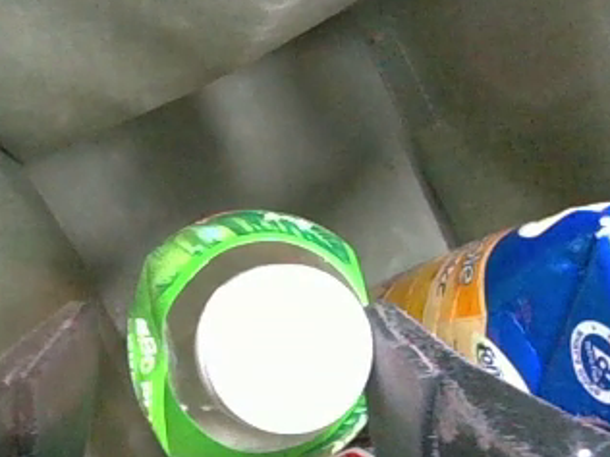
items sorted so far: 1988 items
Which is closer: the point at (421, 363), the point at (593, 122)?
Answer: the point at (421, 363)
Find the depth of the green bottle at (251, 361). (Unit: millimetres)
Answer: 125 mm
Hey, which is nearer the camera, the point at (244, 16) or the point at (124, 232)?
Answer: the point at (244, 16)
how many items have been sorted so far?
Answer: 1988 items
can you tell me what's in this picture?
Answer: a container with a white lid and a green label sits next to a blue and orange package on a greyish surface, with parts of the gripper at the bottom edge.
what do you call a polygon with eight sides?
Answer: it's called an octagon.
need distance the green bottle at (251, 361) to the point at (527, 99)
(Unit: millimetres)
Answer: 164 mm
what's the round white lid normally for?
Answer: it closes the container and keeps what's inside from spilling.
